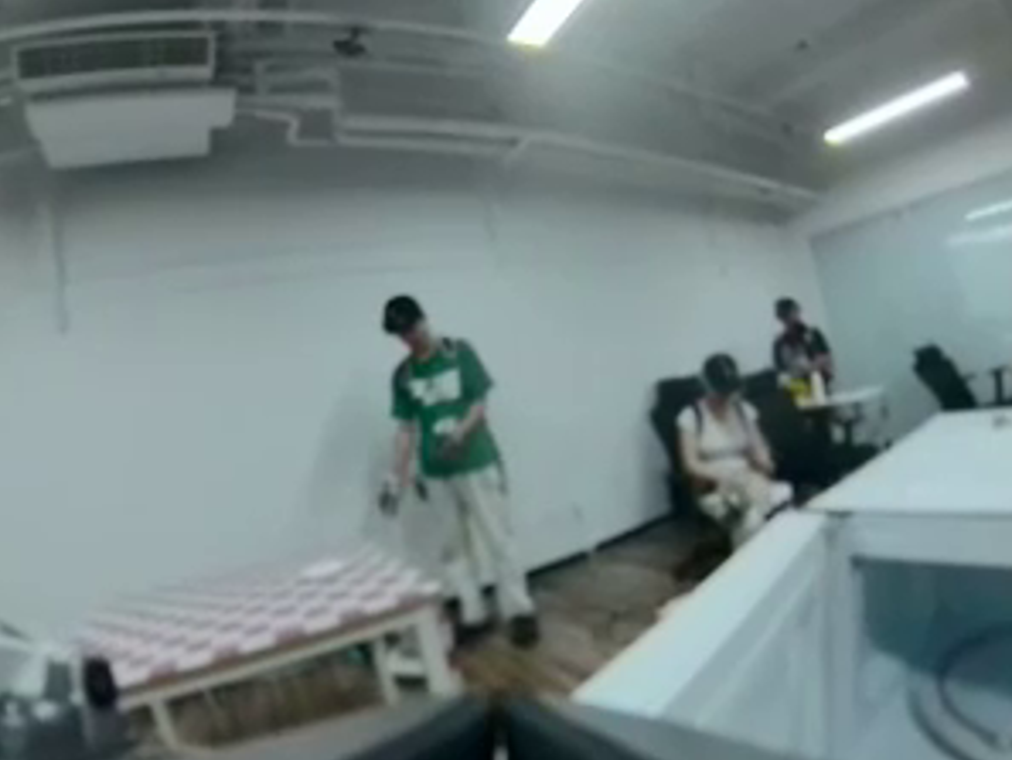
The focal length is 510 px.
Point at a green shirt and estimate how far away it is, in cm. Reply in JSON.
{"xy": [434, 390], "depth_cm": 250.2}
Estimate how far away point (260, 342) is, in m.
2.678
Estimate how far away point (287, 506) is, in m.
2.700
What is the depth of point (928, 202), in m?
3.719
